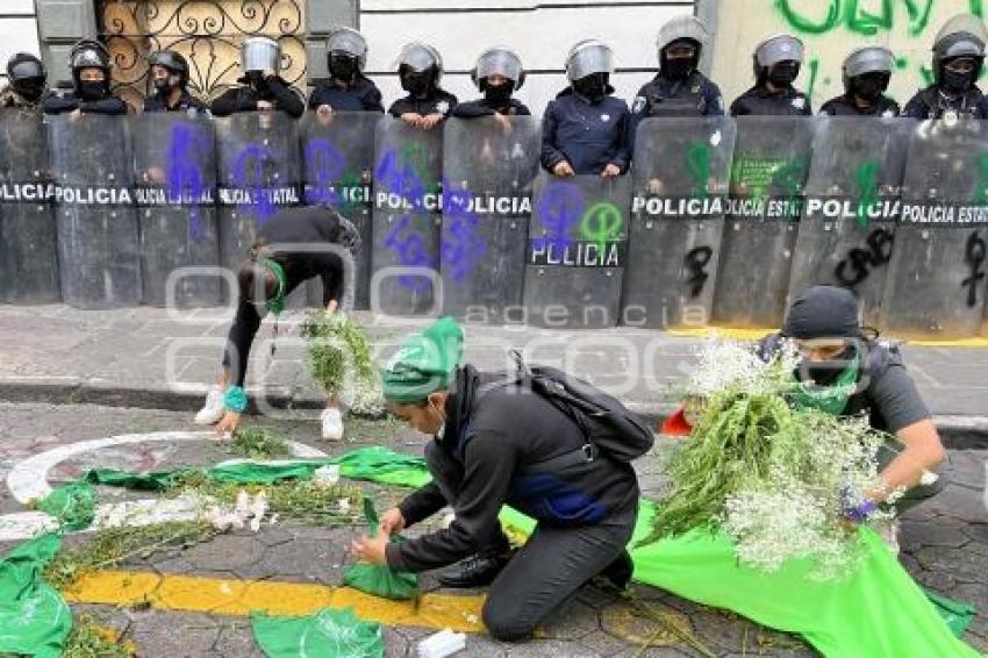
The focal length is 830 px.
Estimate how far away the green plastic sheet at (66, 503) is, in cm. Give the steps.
Endpoints: (36, 505), (96, 505)
Real size ≈ 26.5 cm
Size in the image = 96 − 36 = 60 px
Distance from the camera = focal length × real size / size in the image = 830 × 26.5 / 60 = 366.6 cm
